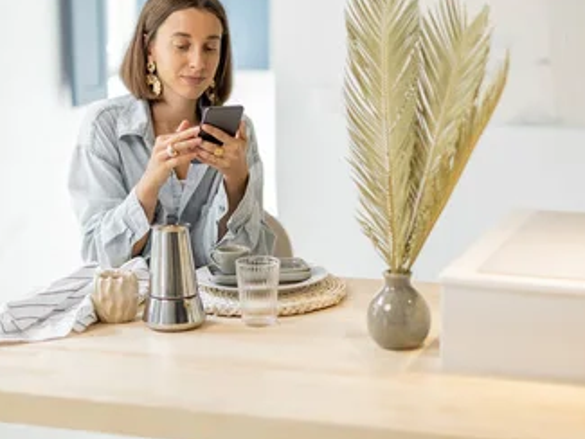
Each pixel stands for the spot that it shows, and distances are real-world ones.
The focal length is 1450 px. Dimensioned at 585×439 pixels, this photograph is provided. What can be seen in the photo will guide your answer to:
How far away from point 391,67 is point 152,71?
117cm

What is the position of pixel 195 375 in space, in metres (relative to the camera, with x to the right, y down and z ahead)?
(-0.15, 0.24, 2.26)

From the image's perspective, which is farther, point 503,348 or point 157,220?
point 157,220

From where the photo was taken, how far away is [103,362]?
91.8 inches

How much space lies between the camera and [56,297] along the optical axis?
2601mm

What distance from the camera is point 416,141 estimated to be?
2.33 metres

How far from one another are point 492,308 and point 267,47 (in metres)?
5.13

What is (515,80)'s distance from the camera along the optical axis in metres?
4.42

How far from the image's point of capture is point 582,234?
8.50 ft

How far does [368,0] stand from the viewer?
233 cm

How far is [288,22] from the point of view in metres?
4.66

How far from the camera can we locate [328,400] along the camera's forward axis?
2137 mm

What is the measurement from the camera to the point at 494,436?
6.48 feet

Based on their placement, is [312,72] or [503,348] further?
[312,72]

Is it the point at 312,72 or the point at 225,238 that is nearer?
the point at 225,238

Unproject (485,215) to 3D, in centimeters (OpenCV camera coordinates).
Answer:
(61, -1, 456)

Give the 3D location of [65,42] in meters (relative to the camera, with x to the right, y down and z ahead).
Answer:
(-0.90, -0.71, 5.78)

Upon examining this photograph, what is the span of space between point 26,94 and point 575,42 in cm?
218

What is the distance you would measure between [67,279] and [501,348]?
882mm

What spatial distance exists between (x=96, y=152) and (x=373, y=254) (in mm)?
1596

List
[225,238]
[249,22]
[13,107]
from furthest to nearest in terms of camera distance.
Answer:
1. [249,22]
2. [13,107]
3. [225,238]

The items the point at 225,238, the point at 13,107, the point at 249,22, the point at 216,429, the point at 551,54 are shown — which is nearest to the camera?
the point at 216,429

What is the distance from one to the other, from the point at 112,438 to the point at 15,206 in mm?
1338
